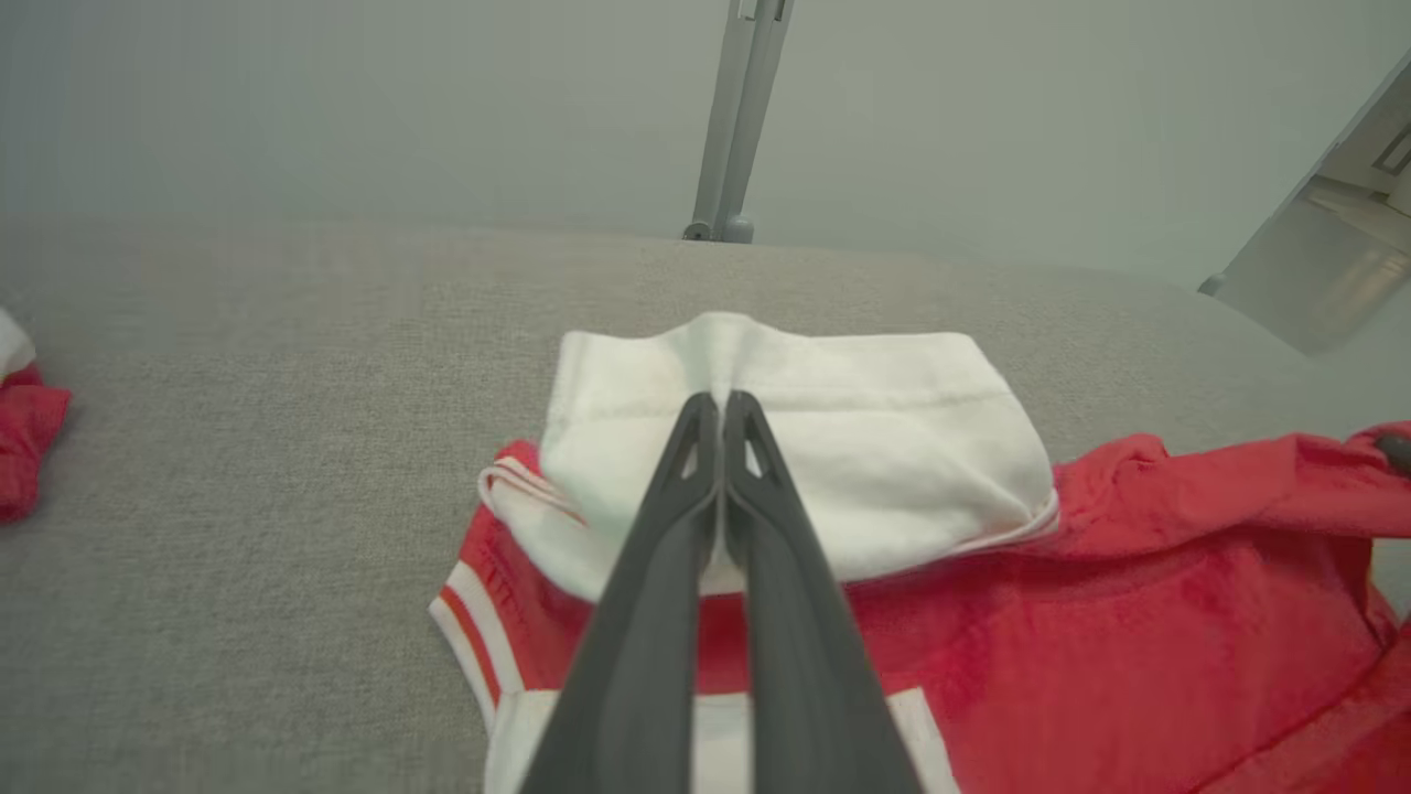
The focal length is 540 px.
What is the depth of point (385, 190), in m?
0.579
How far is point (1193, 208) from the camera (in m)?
0.849
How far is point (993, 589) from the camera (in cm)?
19.5
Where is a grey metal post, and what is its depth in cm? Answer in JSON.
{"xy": [739, 111], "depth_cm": 61.6}
